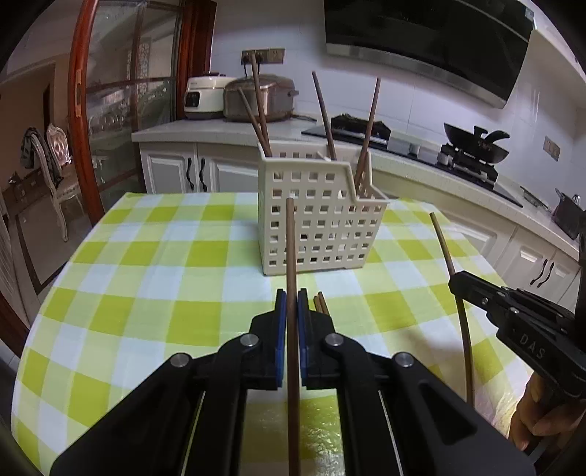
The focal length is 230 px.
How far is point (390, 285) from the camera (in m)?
0.28
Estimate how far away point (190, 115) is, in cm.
90.5
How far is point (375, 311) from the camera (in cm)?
24.7
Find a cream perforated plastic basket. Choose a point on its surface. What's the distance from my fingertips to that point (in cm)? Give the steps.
Where the fingertips would meet: pixel (291, 300), depth ≈ 13.1 cm
Cream perforated plastic basket: pixel (319, 223), depth ≈ 24.9 cm
Forward = object depth − fingertip depth = 24.9 − 13.1 = 11.8 cm
Right of the fingertips ≈ 3.0 cm
Down from the fingertips ≈ -5.4 cm
Distance = √(forward² + right² + down²) = √(11.8² + 3.0² + (-5.4)²) = 13.3 cm
